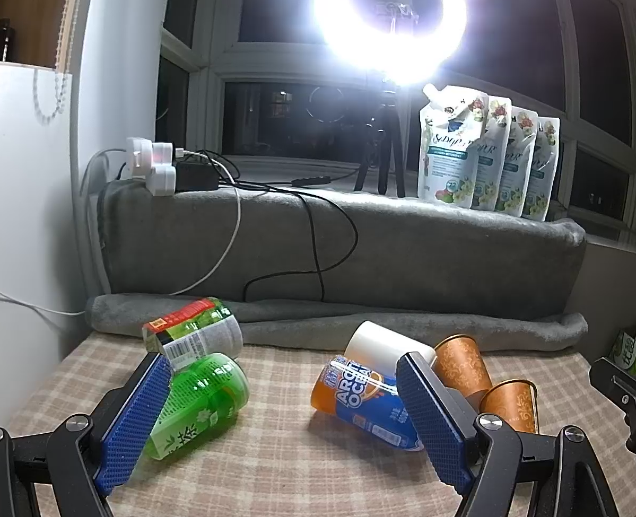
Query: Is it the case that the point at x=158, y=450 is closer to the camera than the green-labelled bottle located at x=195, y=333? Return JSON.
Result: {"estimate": true}
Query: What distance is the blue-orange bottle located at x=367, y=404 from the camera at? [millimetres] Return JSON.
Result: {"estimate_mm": 282}
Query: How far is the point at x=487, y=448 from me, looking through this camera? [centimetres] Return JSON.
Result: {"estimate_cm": 6.4}
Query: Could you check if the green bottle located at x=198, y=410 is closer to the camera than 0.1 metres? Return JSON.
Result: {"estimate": false}
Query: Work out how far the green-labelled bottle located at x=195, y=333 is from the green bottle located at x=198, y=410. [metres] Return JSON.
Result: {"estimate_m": 0.095}
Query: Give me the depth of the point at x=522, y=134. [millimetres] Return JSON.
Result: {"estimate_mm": 525}
